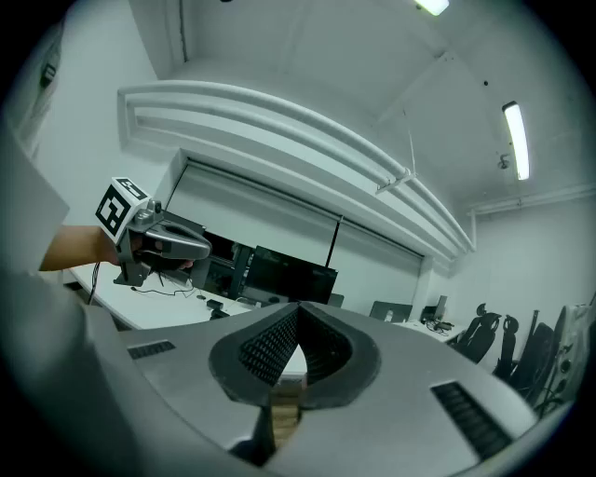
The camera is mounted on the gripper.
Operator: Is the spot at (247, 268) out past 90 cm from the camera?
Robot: Yep
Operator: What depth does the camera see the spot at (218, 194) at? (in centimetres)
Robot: 126.5 cm
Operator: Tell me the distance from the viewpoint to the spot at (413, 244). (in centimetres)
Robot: 167.1 cm
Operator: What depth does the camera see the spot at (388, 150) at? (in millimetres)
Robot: 1570 mm
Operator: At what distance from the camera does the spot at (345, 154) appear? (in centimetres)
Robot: 97.0 cm
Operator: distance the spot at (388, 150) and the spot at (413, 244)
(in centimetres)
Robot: 135.0 cm
